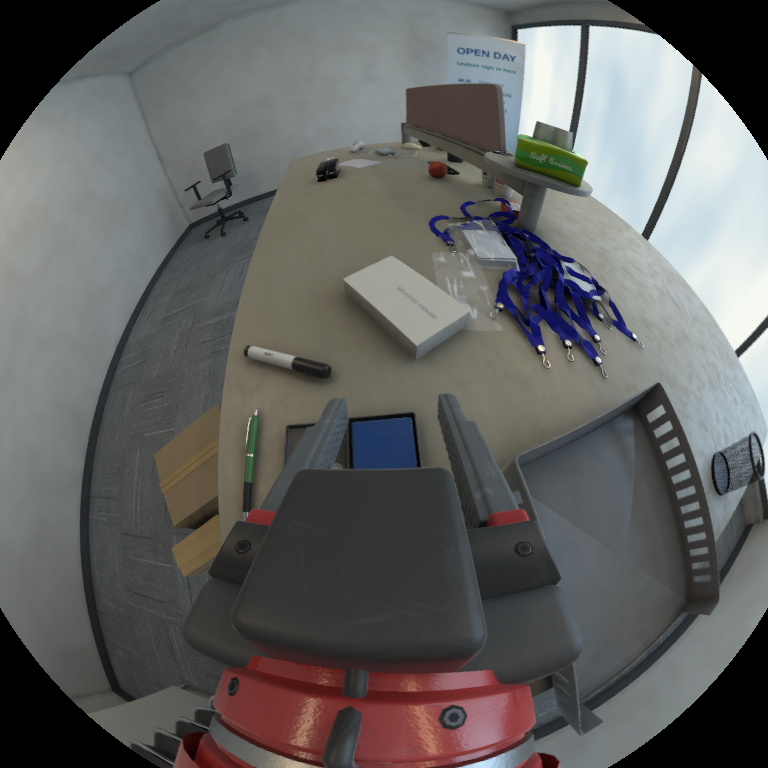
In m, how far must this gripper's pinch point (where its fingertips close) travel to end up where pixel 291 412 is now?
0.177

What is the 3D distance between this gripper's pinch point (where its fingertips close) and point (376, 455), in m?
0.105

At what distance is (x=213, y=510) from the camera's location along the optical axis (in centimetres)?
76.4

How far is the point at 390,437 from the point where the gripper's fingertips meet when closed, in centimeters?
10.4

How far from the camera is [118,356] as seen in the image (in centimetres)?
146.5

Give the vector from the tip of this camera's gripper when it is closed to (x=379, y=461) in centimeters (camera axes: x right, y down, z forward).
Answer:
(-1.0, 6.0, 8.6)

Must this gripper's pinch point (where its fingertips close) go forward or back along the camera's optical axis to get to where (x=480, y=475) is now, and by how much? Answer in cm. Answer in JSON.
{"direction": "back", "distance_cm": 8.0}

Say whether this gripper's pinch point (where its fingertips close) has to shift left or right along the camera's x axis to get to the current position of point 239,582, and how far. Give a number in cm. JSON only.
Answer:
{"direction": "left", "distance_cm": 3.7}

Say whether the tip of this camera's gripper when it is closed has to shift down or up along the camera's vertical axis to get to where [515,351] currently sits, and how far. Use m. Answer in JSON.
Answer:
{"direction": "up", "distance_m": 0.058}

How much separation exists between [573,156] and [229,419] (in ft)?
2.281

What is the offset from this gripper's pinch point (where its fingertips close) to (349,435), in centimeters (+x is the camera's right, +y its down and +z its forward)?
(-4.1, 3.8, 10.5)

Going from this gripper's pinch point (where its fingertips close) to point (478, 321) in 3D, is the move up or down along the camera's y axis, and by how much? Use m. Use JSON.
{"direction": "up", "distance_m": 0.102}

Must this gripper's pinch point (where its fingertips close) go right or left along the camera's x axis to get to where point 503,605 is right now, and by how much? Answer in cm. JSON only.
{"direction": "right", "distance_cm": 1.7}

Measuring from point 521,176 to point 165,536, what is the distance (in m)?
1.796

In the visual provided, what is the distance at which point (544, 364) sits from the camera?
1.005 ft

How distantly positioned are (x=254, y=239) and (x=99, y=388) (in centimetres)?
188.7

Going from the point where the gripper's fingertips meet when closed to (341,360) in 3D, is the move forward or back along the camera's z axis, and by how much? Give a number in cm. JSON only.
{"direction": "forward", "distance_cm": 16.6}

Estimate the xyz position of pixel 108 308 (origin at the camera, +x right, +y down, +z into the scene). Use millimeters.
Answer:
(-2345, -643, 1343)

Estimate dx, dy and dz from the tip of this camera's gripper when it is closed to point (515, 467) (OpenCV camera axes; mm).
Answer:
(102, 53, 25)

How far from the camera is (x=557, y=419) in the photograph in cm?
27.1
